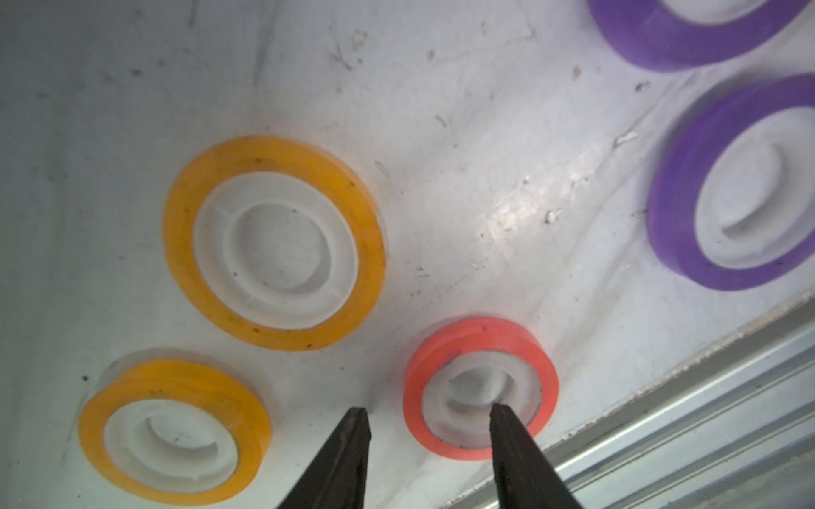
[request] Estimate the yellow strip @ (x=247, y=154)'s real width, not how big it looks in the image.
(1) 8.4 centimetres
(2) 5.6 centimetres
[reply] 2
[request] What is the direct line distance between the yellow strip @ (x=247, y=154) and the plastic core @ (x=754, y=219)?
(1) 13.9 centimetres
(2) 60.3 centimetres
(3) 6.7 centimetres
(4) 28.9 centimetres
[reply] 1
